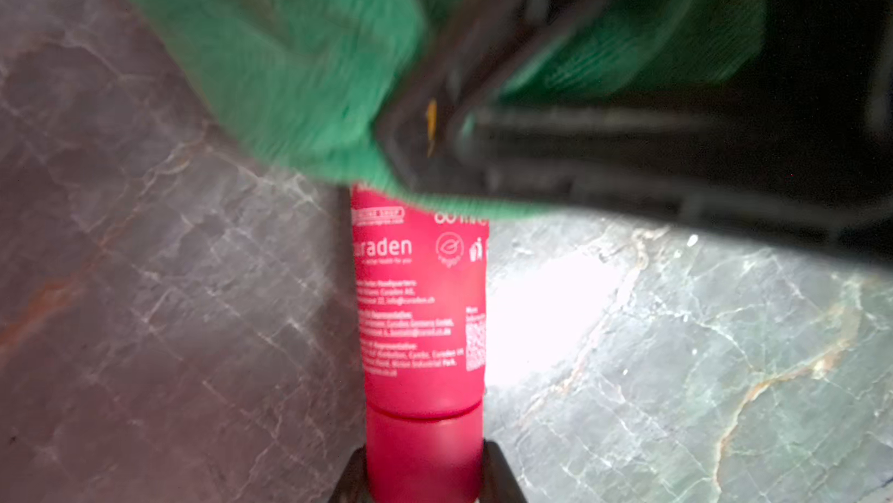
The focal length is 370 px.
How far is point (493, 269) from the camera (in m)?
0.106
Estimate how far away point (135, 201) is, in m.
0.091
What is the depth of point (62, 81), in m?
0.086
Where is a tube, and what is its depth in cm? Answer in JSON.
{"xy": [419, 252], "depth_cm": 7.5}
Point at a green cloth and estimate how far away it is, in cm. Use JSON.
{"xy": [353, 11], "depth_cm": 5.7}
